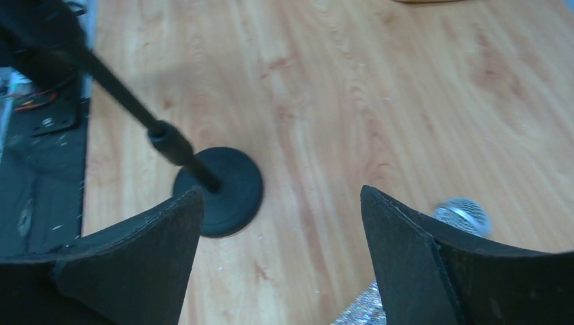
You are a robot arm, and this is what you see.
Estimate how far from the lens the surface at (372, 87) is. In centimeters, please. The surface at (372, 87) sits about 38.8 centimeters away.
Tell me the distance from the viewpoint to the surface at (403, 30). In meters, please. Estimated at 0.422 meters.
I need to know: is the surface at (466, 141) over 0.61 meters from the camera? Nope.
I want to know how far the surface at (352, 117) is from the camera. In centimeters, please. Roughly 37.2 centimeters.
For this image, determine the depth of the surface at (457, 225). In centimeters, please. 26.5 centimeters.
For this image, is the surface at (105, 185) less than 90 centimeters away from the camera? Yep.
